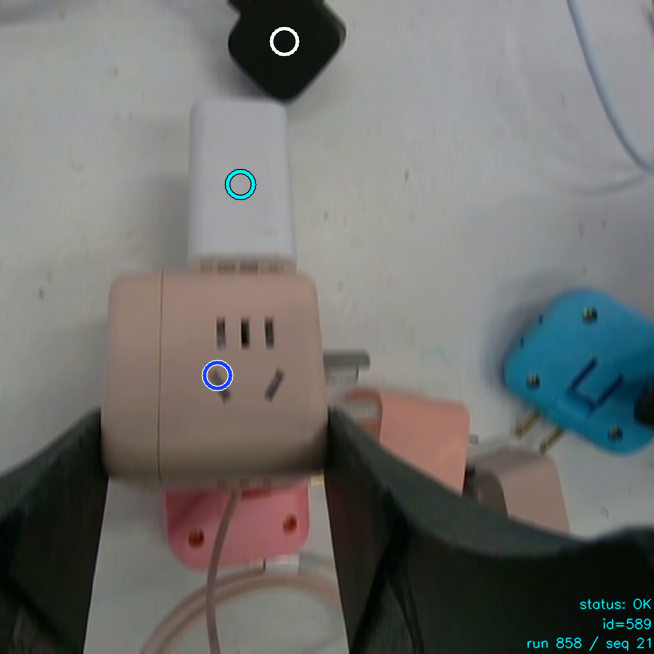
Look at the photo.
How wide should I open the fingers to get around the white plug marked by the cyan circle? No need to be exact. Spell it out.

Three centimetres.

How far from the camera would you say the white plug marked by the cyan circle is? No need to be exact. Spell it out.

Fifteen centimetres.

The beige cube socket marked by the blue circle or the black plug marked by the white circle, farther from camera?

The black plug.

